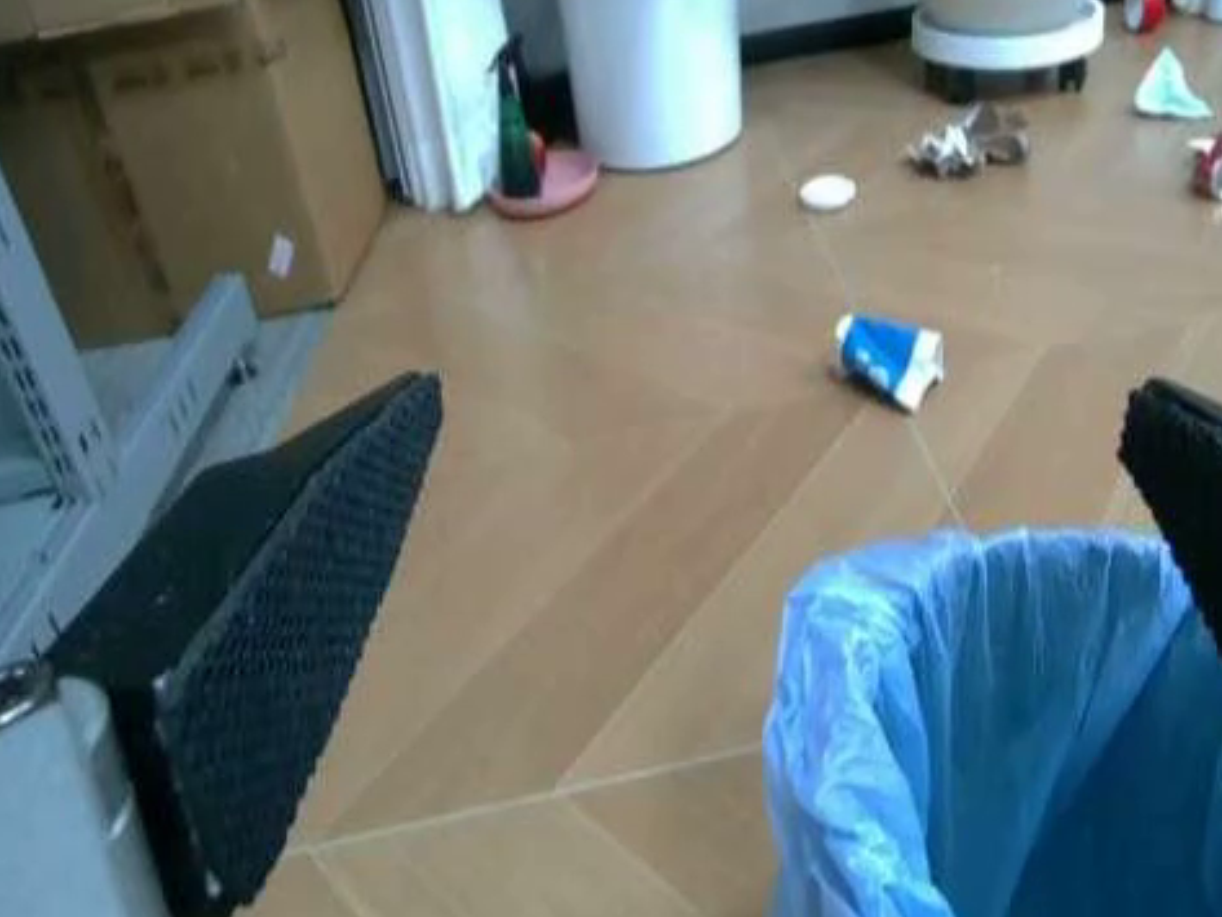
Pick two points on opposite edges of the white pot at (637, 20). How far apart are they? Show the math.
Actual size: about 32.3 cm
Edges: (564, 29), (736, 9)
Apparent size = sqrt((736 - 564)^2 + (29 - 9)^2) = 173 px
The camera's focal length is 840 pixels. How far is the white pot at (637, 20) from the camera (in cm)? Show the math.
Depth = focal length * actual size / apparent size = 840 * 32.3 / 173 = 156.8 cm
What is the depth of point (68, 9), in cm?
107.6
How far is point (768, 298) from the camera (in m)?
1.192
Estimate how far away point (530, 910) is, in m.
0.593
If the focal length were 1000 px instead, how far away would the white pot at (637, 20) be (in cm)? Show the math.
Depth = focal length * actual size / apparent size = 1000 * 32.3 / 173 = 186.7 cm
